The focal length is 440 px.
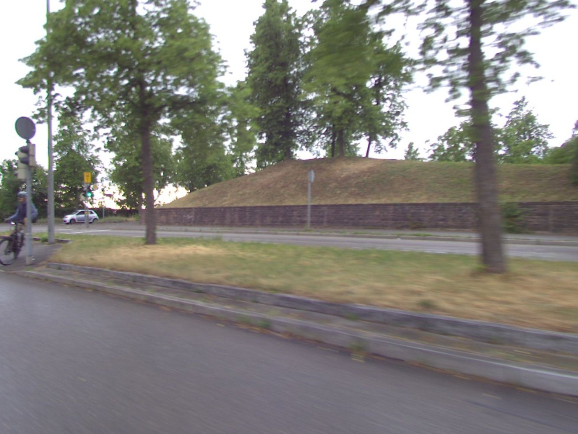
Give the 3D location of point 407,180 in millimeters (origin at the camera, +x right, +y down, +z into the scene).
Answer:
(6516, -1961, 24858)

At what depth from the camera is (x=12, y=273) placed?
9.72 m

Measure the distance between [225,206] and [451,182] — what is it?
1387 cm

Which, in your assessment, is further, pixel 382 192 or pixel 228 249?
pixel 382 192

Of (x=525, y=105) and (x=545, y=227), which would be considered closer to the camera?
(x=545, y=227)

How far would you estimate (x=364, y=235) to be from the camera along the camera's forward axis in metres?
18.5

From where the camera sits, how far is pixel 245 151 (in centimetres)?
983

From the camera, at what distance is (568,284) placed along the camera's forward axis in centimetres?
596

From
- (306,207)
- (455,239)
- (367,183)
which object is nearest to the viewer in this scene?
(455,239)

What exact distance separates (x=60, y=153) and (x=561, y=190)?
4744 cm

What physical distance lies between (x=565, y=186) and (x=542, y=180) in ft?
3.62

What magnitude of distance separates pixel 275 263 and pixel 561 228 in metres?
13.6

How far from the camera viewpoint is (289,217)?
80.8ft

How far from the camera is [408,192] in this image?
77.3 ft

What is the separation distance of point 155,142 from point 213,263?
115ft

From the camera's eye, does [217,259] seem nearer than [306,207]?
Yes

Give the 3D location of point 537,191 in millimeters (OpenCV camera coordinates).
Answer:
(10470, -1056, 19484)

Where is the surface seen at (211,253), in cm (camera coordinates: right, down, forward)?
(-191, 86, 1060)

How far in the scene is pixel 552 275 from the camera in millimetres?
6460

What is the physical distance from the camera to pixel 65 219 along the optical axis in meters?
45.0

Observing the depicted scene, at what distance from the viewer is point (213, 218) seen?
90.6 feet

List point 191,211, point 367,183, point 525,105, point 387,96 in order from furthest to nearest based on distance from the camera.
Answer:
point 525,105 > point 191,211 > point 367,183 > point 387,96

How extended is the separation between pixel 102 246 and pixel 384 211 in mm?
13721
